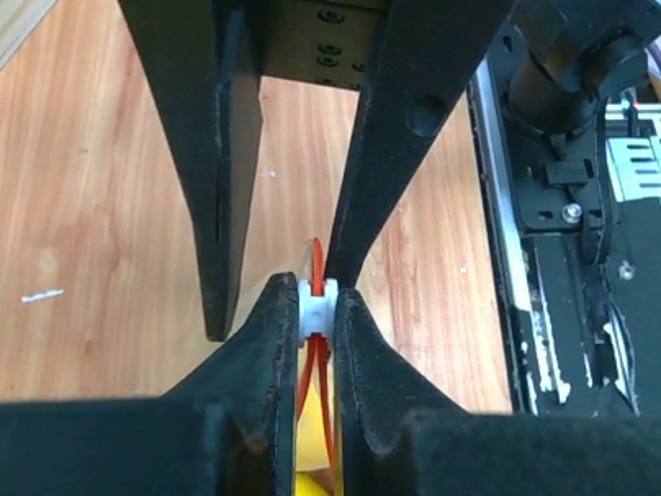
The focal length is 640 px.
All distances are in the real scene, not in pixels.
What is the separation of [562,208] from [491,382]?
130 mm

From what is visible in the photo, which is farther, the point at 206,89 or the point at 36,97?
the point at 36,97

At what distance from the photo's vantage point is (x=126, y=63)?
478mm

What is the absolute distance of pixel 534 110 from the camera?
43.4cm

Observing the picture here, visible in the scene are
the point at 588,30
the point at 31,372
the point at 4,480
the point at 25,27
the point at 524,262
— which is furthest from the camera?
the point at 25,27

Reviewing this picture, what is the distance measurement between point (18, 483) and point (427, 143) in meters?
0.110

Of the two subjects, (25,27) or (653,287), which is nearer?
(653,287)

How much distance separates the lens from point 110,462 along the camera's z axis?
3.2 centimetres

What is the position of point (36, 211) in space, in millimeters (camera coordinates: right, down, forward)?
(-200, -25, 429)

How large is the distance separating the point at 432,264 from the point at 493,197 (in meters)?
0.070

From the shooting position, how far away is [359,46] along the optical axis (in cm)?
15.8

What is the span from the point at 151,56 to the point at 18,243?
0.347 m

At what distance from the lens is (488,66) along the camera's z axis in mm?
483

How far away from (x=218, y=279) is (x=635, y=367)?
0.335 m

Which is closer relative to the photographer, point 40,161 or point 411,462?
point 411,462

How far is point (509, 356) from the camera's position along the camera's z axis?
410mm

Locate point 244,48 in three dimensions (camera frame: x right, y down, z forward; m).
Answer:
(-0.019, -0.043, 0.137)

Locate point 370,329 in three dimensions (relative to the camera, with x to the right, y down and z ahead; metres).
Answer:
(0.007, 0.014, 0.113)

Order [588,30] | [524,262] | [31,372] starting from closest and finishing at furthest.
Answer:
[588,30] → [31,372] → [524,262]

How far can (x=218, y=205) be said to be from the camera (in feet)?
0.475

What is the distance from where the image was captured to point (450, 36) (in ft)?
0.363

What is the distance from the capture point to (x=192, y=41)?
11.9cm

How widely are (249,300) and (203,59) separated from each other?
29.9 cm
